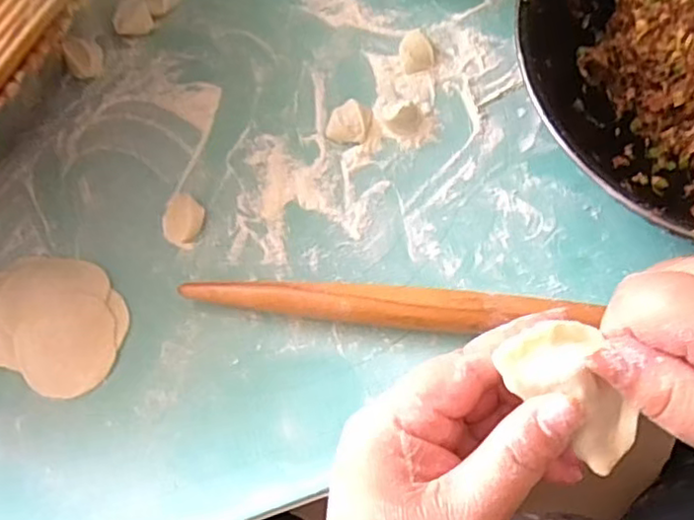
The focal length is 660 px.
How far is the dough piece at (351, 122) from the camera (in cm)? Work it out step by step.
Edges: (326, 125), (371, 125)
Actual size ≈ 3.2 cm
Size in pixels = 371 − 326 = 45 px
Distance from the camera = focal length × actual size ÷ size in pixels = 660 × 3.2 ÷ 45 = 46.9 cm
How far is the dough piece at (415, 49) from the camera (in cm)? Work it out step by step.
Edges: (415, 29), (415, 73)
Actual size ≈ 3.2 cm
Size in pixels = 73 − 29 = 44 px
Distance from the camera = focal length × actual size ÷ size in pixels = 660 × 3.2 ÷ 44 = 48.0 cm
